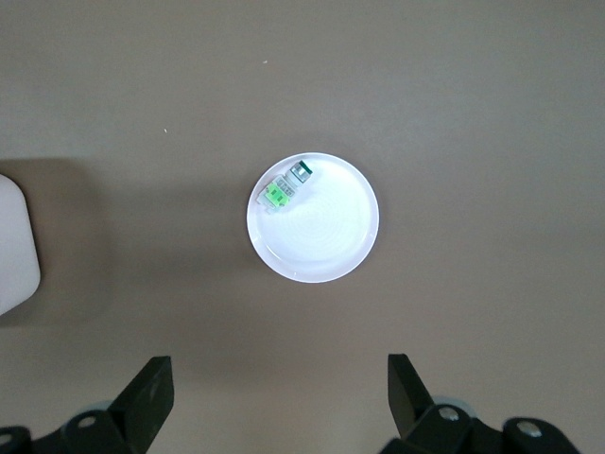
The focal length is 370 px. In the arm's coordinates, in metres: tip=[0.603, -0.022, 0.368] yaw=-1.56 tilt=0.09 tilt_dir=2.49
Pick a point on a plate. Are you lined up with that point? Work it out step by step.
Plate: pixel (318, 238)
Where the gripper would land: (309, 221)
Error right in the image ~ 0.013 m
Error up in the image ~ -0.025 m
Image right, in the arm's axes = (cos(yaw), sin(yaw)) = (cos(-1.56), sin(-1.56)) = (0.011, -1.000)
Image up, in the arm's axes = (-sin(yaw), cos(yaw)) = (1.000, 0.011)
Move = error right * image right + error up * image up = 0.013 * (0.011, -1.000) + (-0.025) * (1.000, 0.011) = (-0.025, -0.013) m
Goal = tip + move = (0.603, -0.022) + (-0.025, -0.013) = (0.578, -0.035) m
Distance to move = sqrt((-0.025)**2 + (-0.013)**2) = 0.028 m
Lined up (within 0.02 m)? 0.028 >= 0.02, so no
